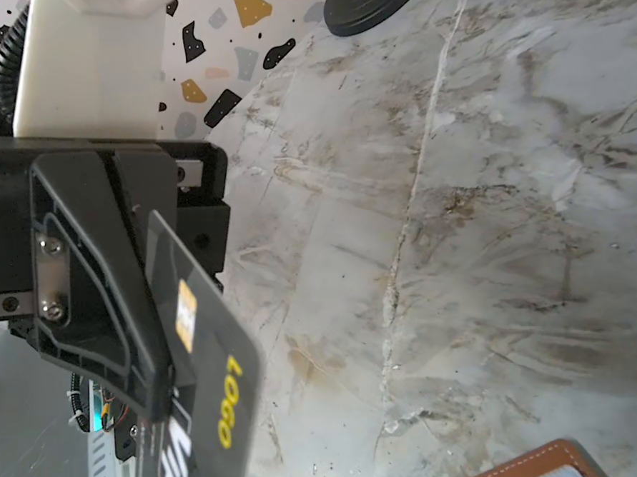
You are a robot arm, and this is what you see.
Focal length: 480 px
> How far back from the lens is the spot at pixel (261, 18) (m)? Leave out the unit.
0.65
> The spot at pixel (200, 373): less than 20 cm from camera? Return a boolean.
True
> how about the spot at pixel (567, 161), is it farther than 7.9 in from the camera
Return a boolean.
True
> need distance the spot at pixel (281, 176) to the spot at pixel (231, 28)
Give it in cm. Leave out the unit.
25
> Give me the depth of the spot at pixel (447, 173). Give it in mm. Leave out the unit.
394
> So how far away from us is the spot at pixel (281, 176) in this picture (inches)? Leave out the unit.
20
